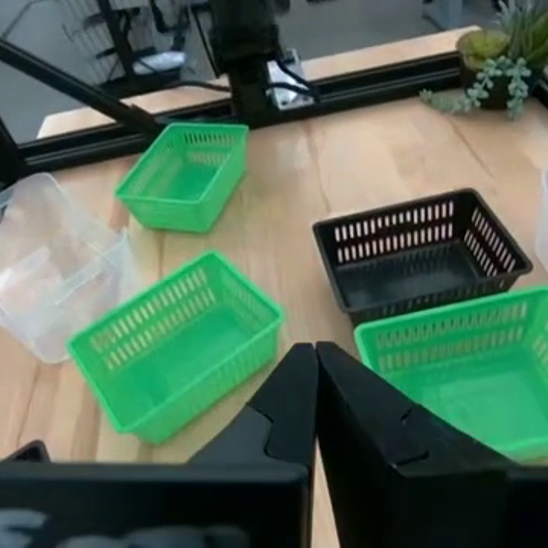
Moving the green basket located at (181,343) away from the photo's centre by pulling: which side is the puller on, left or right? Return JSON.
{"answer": "left"}
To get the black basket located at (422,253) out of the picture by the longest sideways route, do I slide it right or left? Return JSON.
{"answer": "left"}
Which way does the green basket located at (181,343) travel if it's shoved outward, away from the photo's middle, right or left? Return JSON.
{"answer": "left"}
